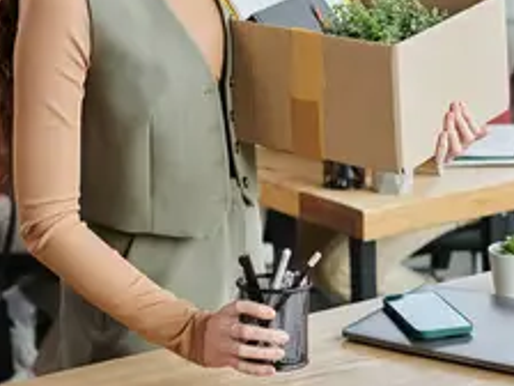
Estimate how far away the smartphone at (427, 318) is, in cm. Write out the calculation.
Opposite edges: (383, 299), (472, 332)
Actual size across the view ≈ 11.3 cm
Size in the image = √((472 − 383)² + (332 − 299)²) = 95 px
Focal length ≈ 1390 px
Depth = focal length × actual size / size in the image = 1390 × 11.3 / 95 = 165.3 cm
